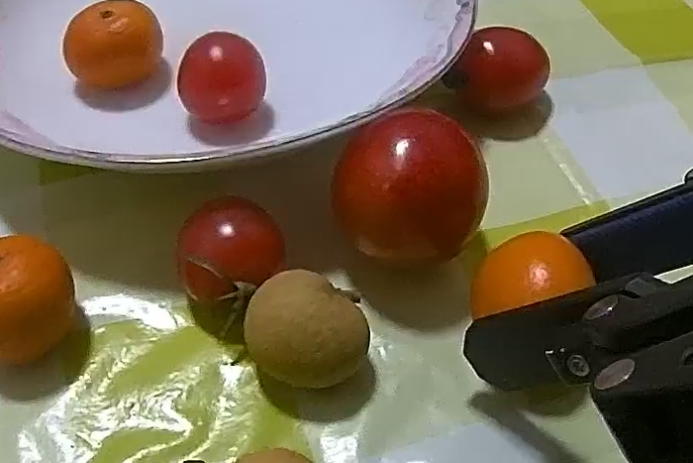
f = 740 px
Input: To guide a person at the camera from the big tomato at (409,184) to the cherry tomato at (221,77), do I say go left or right?
A: right B: left
Output: B: left
Input: Bucketing x into two bins where bin 0 is the left half, which does the cherry tomato at (221,77) fall in, column 1 or column 0?
A: column 1 B: column 0
Output: B: column 0
